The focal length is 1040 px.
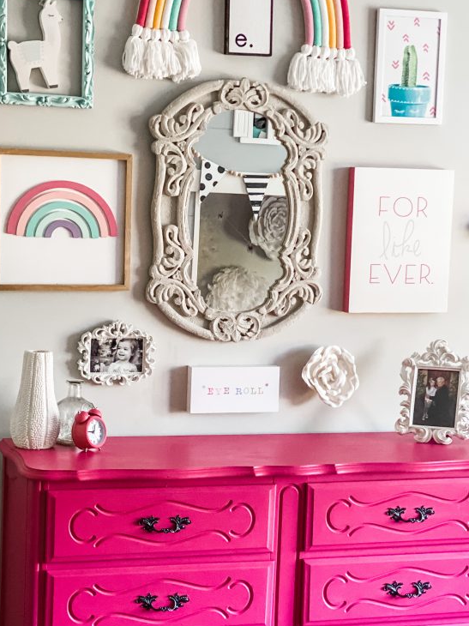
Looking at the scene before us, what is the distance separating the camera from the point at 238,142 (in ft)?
9.68

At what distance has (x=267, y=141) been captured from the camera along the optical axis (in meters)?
2.97

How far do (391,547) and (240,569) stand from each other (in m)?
0.42

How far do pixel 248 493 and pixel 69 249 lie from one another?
835 mm

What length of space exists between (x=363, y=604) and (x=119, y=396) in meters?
0.88

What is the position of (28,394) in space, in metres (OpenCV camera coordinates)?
(-0.52, 0.21, 2.63)

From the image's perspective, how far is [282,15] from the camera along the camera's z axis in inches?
117

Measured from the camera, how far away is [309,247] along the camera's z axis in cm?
303

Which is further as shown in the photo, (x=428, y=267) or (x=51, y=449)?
(x=428, y=267)

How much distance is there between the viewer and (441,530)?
273 cm

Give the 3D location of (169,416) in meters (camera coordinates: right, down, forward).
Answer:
(-0.19, 0.30, 2.96)

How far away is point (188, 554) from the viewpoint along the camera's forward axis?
2.55m

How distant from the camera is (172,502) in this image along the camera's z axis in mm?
2524

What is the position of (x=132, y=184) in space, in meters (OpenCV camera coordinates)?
(-0.28, -0.35, 2.89)

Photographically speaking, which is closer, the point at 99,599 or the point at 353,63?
the point at 99,599

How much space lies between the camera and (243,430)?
3.02m

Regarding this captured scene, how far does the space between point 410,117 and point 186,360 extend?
97cm

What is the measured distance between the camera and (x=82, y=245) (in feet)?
9.36

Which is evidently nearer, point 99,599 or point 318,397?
point 99,599

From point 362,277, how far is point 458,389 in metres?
0.43

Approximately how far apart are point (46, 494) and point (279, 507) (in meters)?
0.59
